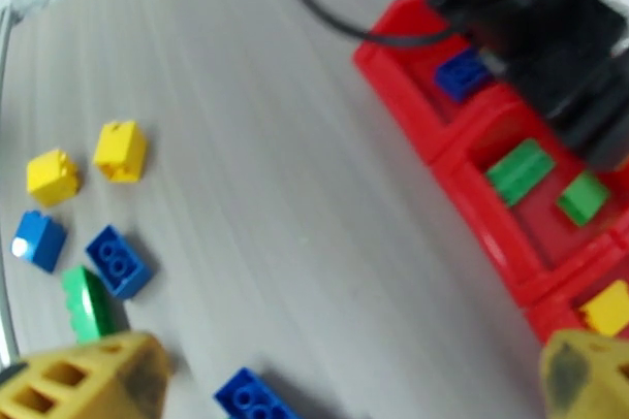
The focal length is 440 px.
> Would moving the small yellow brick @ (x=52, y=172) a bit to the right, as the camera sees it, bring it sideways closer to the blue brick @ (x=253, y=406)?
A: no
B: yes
B
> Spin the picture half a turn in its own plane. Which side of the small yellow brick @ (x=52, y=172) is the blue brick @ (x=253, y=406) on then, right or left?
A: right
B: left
B
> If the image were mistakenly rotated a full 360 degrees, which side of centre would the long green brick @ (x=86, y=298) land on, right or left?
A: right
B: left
B
